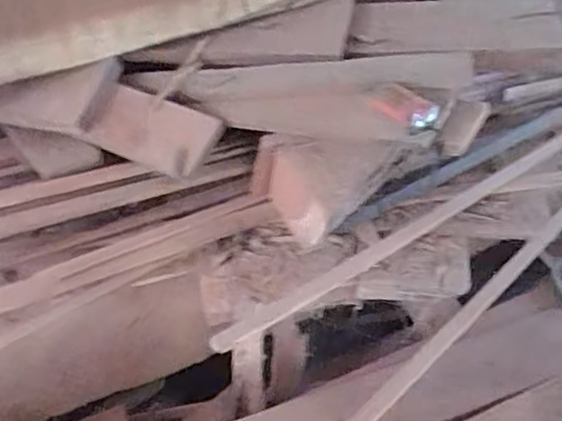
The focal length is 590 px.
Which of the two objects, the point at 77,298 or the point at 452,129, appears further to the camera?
the point at 77,298

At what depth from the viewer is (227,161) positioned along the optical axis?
1.676 m

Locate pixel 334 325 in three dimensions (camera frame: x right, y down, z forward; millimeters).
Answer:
(211, 453, 2327)

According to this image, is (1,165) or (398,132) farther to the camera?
(1,165)

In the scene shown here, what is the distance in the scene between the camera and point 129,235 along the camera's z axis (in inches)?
62.86

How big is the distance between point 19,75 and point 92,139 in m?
0.244

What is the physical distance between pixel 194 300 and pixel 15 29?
2.803ft

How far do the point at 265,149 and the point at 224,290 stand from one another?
1.269 ft

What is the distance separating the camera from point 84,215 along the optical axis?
155.7cm

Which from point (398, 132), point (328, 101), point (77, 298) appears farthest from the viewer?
point (77, 298)

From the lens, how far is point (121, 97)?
1.556 meters

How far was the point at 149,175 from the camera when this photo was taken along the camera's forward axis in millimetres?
1512

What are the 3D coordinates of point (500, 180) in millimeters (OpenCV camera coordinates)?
(678, -93, 1825)

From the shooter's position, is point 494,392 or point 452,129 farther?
point 494,392

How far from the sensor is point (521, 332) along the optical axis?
5.818ft

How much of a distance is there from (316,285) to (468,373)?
534 millimetres

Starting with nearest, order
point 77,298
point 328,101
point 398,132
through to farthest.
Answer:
point 398,132 → point 328,101 → point 77,298

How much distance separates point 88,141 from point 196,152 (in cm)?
28.7

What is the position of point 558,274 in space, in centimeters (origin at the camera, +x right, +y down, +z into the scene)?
(100.0, 23.2, 212.4)

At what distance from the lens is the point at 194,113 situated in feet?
5.040

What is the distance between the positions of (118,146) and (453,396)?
1095 mm

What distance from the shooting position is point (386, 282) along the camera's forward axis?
163.1 cm

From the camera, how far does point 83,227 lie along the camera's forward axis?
5.134 ft
